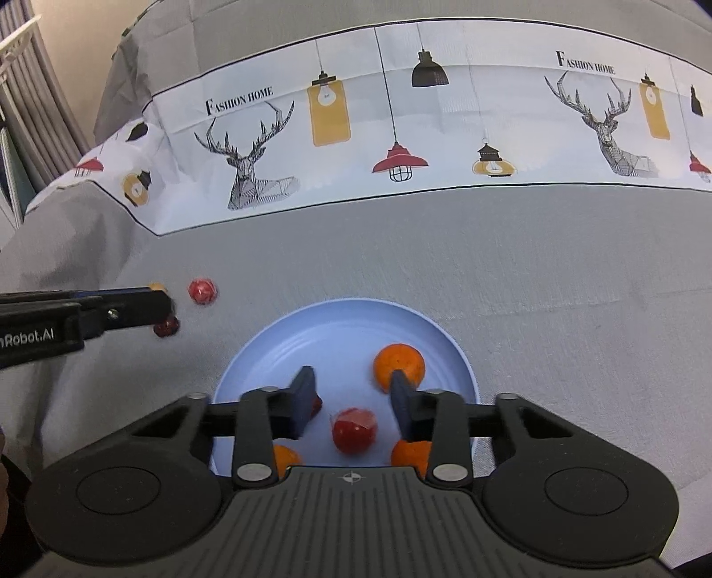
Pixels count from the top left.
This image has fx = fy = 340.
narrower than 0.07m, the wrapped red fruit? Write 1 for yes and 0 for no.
1
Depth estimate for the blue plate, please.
0.285m
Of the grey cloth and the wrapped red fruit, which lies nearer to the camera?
the wrapped red fruit
